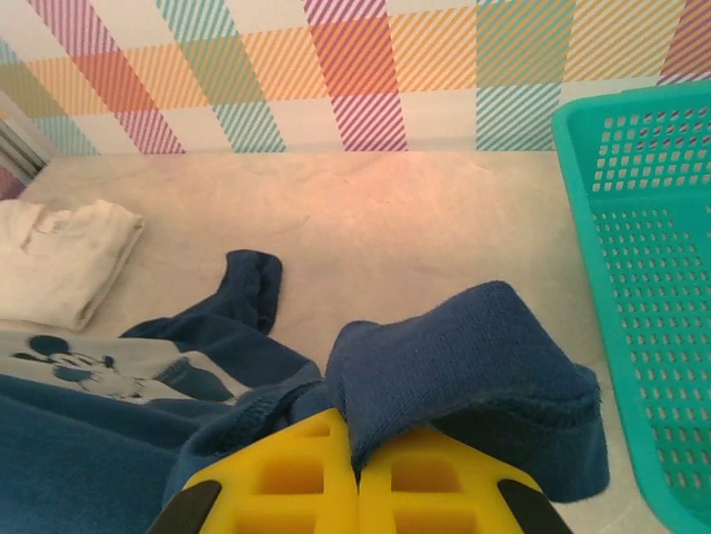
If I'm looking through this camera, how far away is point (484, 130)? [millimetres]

approx. 523 mm

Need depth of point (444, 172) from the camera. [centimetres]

approx. 52.4 cm

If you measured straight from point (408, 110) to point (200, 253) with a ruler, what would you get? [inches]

approx. 12.1 in

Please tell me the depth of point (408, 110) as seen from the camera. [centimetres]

approx. 52.6 cm

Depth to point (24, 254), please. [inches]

approx. 21.9 in

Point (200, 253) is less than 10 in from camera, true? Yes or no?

no

